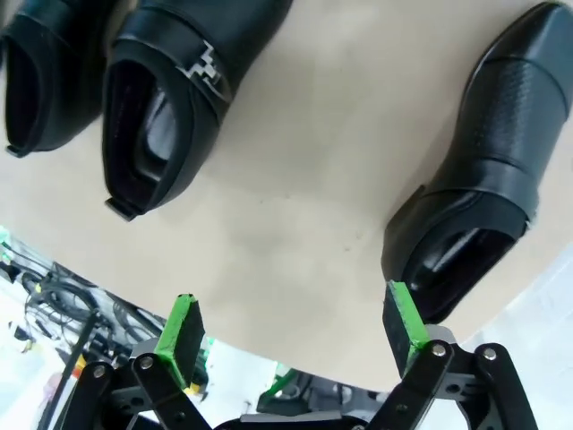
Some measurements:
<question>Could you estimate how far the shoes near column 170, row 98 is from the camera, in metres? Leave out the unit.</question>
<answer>0.166</answer>
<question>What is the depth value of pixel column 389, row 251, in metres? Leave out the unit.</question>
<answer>0.244</answer>
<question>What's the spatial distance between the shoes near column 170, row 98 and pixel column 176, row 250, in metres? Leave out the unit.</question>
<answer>0.234</answer>
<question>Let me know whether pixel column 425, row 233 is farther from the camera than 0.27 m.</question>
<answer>no</answer>
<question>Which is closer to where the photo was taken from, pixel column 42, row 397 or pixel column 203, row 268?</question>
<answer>pixel column 203, row 268</answer>
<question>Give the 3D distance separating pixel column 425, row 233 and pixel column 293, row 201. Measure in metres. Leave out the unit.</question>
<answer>0.133</answer>
